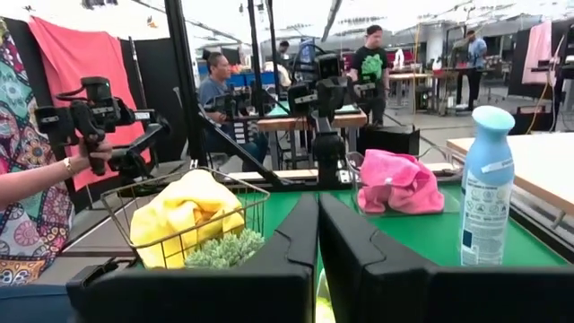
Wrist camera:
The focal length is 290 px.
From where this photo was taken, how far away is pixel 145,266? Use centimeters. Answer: 43.6 cm
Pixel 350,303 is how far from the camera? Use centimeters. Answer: 6.9 cm
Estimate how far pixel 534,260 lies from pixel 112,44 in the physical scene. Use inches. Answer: 163.7 in
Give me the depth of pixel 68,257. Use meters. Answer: 2.446 m
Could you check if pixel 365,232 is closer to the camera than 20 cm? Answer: yes
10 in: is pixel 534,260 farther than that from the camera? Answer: yes
